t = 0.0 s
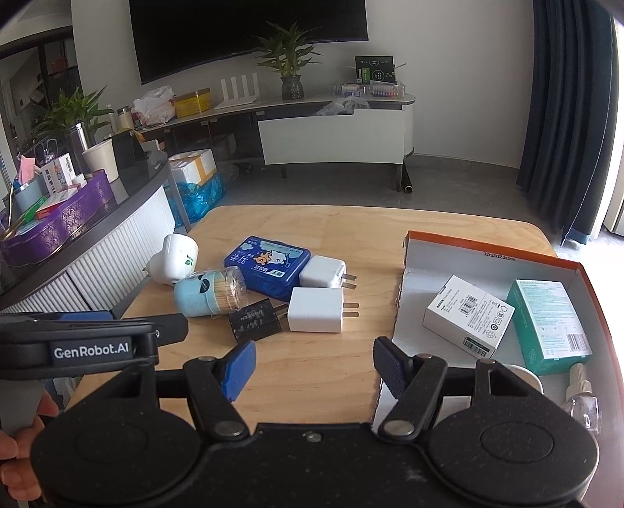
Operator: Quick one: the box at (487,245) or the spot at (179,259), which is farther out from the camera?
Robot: The spot at (179,259)
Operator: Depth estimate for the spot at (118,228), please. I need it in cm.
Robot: Around 48.7 centimetres
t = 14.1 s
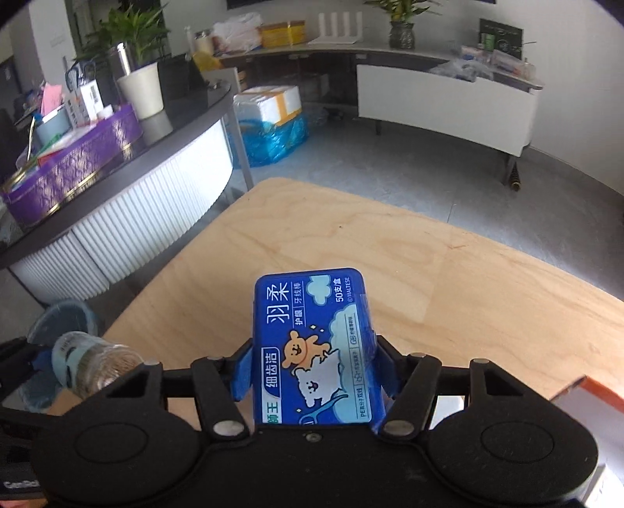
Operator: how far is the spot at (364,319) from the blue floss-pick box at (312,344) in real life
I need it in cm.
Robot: Around 2.4 centimetres
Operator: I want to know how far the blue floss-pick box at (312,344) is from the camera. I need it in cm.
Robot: Around 11.6 centimetres
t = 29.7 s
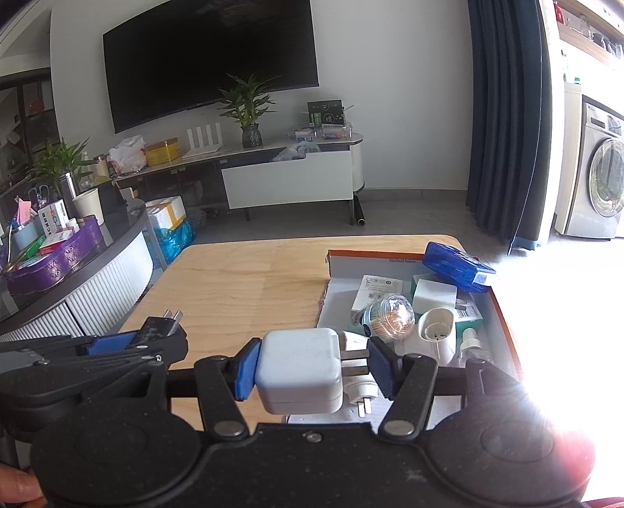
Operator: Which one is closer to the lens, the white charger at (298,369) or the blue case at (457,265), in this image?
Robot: The white charger
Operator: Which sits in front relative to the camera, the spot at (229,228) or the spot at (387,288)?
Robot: The spot at (387,288)
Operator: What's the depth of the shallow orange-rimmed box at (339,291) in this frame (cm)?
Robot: Around 40.6 centimetres
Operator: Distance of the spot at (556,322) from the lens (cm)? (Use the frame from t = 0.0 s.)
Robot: Around 19.4 centimetres
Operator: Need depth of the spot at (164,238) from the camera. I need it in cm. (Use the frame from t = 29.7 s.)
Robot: Around 122.4 centimetres
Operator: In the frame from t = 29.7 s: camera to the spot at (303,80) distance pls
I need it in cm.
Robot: Around 126.0 centimetres
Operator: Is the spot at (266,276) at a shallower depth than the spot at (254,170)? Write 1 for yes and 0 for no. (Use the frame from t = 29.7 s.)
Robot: 1
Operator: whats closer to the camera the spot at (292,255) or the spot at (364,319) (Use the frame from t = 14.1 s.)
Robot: The spot at (364,319)
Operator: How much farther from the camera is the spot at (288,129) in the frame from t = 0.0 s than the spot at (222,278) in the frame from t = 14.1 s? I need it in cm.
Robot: 83.8 centimetres
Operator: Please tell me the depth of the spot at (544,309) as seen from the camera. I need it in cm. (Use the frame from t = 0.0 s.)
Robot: Around 20.7 centimetres
